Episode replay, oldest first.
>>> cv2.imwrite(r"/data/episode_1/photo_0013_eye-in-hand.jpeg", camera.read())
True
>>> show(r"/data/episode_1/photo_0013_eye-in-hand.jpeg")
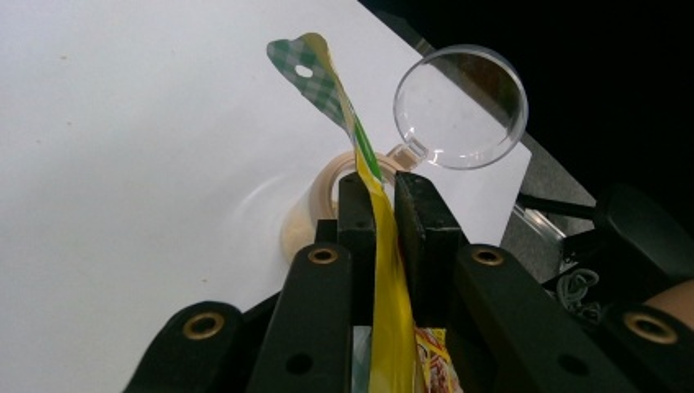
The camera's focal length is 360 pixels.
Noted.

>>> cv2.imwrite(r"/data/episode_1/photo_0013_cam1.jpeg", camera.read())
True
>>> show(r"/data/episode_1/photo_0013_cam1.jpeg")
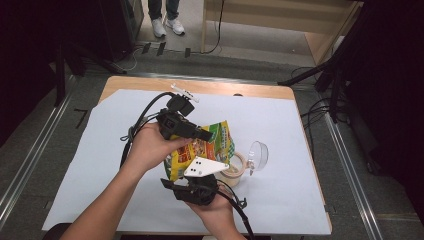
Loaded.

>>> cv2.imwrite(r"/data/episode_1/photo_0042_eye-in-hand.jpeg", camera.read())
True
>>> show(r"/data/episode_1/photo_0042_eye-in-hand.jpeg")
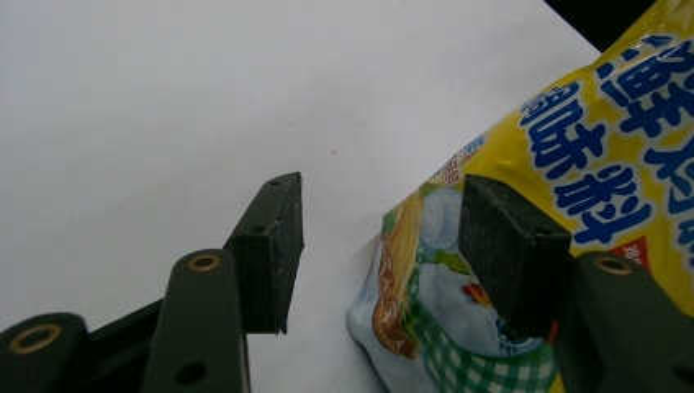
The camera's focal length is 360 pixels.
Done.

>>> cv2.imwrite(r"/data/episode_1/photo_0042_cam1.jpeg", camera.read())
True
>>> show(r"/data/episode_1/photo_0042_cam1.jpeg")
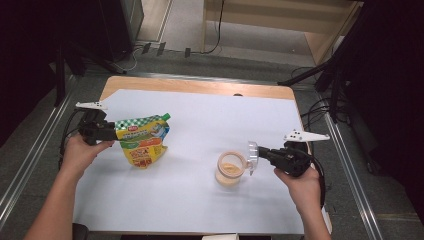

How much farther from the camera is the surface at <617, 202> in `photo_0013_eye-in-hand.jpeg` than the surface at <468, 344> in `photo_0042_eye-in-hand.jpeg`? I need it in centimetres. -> 25.3 cm
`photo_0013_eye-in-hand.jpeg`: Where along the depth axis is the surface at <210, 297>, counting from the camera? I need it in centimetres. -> about 26.0 cm
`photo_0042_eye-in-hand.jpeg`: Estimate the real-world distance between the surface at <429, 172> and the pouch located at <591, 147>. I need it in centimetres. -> about 15.3 cm
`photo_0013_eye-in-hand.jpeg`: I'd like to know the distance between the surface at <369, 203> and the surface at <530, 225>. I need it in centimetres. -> about 156.8 cm
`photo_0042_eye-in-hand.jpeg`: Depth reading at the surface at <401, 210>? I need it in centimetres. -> about 17.1 cm
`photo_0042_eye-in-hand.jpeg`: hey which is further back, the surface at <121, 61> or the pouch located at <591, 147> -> the surface at <121, 61>
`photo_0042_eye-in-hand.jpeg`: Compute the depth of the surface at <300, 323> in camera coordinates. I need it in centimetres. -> about 17.0 cm
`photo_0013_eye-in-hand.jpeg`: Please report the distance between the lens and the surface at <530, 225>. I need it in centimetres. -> about 146.4 cm
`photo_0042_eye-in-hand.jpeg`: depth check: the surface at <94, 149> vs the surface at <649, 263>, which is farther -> the surface at <94, 149>
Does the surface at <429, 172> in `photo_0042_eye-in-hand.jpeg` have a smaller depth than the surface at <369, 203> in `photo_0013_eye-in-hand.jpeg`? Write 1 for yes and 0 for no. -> 0
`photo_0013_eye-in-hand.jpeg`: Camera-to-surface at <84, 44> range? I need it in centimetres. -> about 28.9 cm
